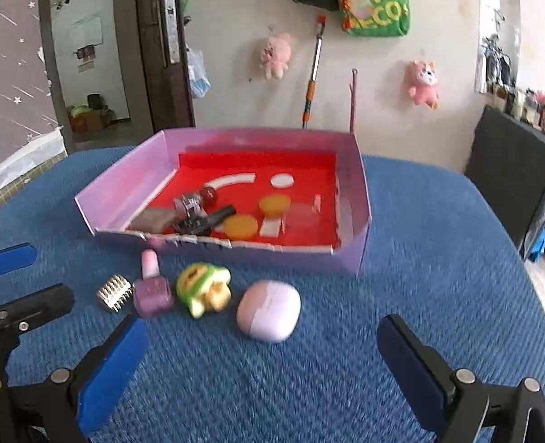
- the lilac case near (269,309) camera depth: 20.1 cm
- depth to the surface at (402,129): 131.4 cm
- the surface at (402,129) ↔ the lilac case near (269,309) distance: 142.6 cm
- the surface at (190,245) depth: 25.3 cm
